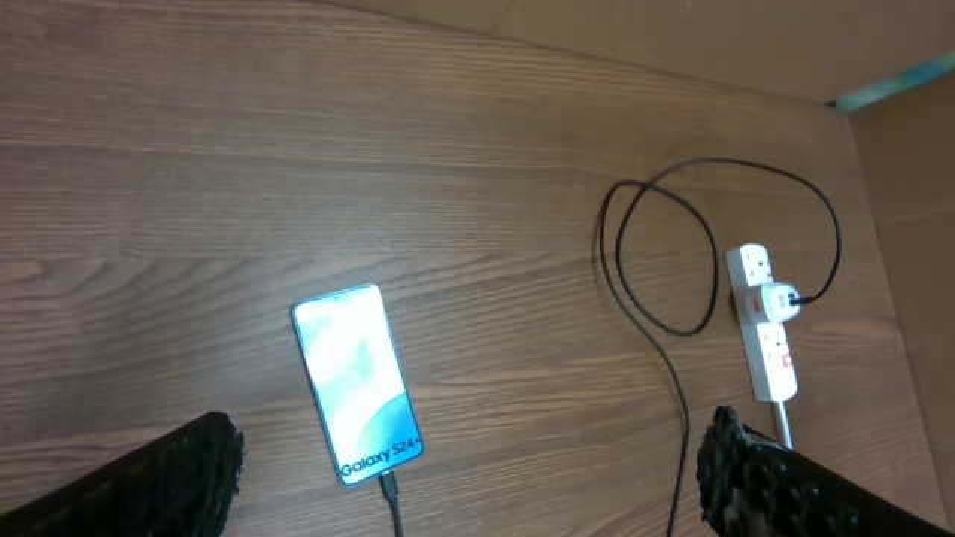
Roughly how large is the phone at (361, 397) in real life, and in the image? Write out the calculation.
True span ≈ 15.7 cm
Endpoints: (333, 294), (383, 472)
Span in pixels = √((383 − 333)² + (472 − 294)²) = 185 px
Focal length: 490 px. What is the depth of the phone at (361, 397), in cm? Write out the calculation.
Distance from the camera = focal length × true span / span in pixels = 490 × 15.7 / 185 = 41.6 cm
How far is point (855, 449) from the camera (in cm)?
71.2
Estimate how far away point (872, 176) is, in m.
0.87
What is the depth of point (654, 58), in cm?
64.6
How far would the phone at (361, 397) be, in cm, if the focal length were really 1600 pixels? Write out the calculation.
Distance from the camera = focal length × true span / span in pixels = 1600 × 15.7 / 185 = 135.8 cm
